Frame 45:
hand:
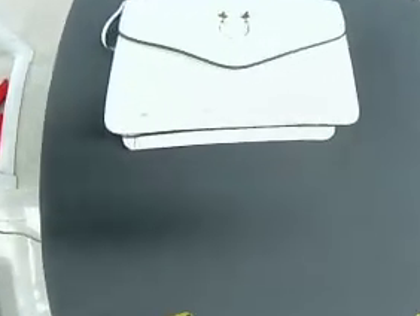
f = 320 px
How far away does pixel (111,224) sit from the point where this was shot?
I'd estimate 285 millimeters.
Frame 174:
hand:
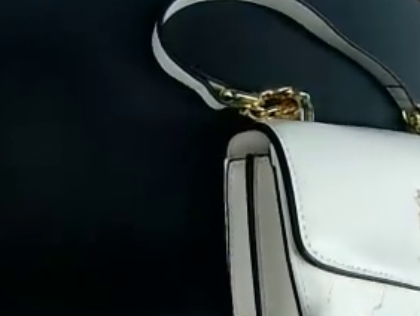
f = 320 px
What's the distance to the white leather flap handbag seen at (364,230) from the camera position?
Roughly 111 millimeters.
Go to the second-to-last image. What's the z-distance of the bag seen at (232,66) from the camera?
That's 234 millimeters.
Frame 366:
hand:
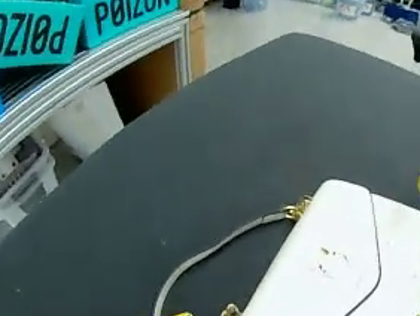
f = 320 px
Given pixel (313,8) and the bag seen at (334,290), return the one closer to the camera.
It looks like the bag seen at (334,290) is nearer.
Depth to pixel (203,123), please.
Around 488 millimeters.
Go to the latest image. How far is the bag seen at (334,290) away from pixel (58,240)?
Approximately 322 millimeters.
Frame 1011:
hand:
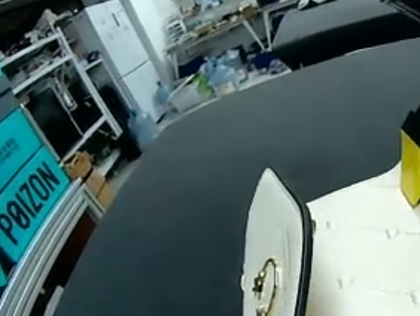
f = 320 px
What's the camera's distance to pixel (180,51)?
Around 4727 millimeters.
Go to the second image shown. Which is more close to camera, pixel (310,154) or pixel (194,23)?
Closer: pixel (310,154)
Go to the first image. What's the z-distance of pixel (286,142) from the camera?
292 millimeters from the camera.
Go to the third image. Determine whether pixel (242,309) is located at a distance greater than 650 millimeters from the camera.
Nope
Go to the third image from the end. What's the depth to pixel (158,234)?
I'd say 141 millimeters.
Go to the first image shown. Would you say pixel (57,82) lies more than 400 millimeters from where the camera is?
Nope
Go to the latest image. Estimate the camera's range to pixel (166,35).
Pixel (166,35) sits about 4816 millimeters away.
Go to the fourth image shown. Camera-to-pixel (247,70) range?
Around 4168 millimeters.
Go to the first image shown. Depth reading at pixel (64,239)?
Roughly 285 millimeters.
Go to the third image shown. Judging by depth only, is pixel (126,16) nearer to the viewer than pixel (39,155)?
Yep
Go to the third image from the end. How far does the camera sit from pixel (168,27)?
Approximately 152 millimeters.
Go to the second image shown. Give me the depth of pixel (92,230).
Its depth is about 129 millimeters.
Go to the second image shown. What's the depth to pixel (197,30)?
158 millimeters, roughly.
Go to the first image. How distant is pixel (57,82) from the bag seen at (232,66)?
I'd say 204 millimeters.
